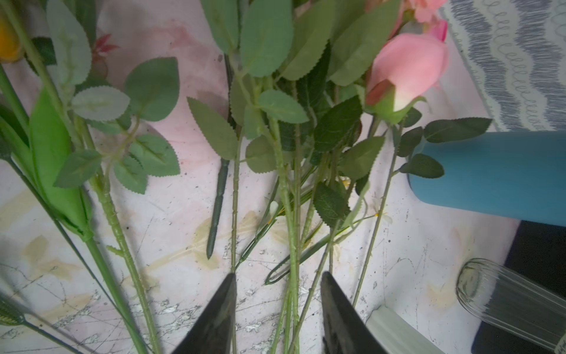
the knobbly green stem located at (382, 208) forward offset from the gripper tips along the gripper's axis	157 millimeters
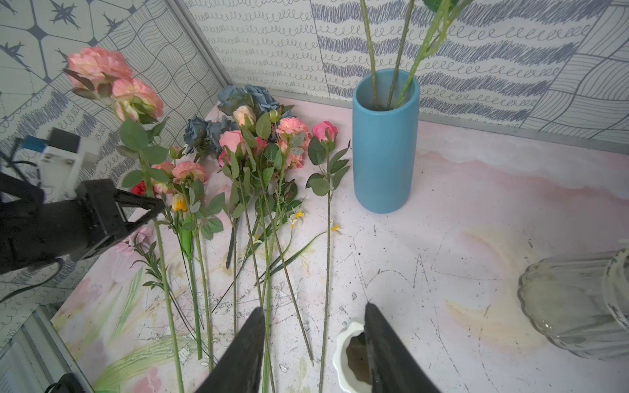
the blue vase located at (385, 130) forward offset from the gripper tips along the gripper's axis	183 millimeters
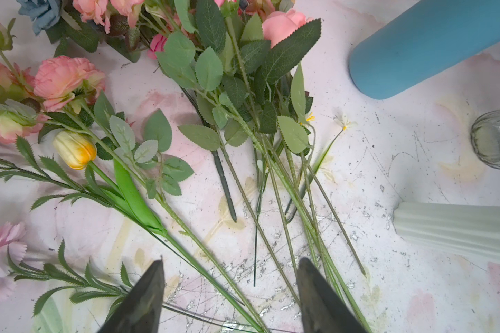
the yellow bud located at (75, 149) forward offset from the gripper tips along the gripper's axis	157 millimeters
